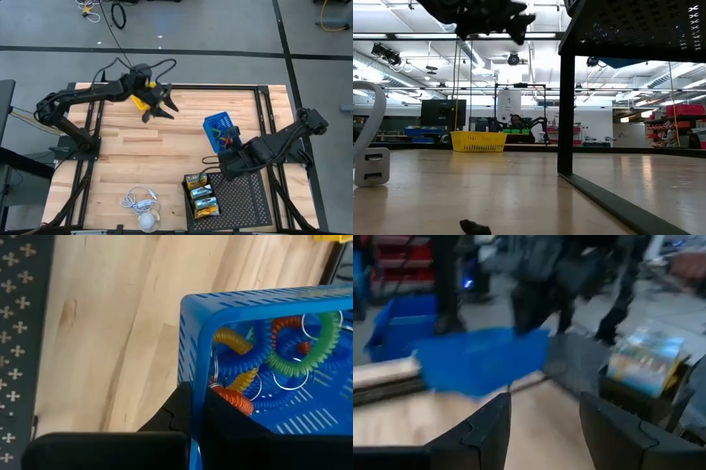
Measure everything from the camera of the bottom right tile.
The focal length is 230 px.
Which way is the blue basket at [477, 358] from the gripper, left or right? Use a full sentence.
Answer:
For alignment with the blue basket at [477, 358], the direction of travel is left.
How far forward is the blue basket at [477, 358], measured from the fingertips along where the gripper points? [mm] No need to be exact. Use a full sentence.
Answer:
Along where the gripper points, the separation between its tips and the blue basket at [477, 358] is 114 millimetres.
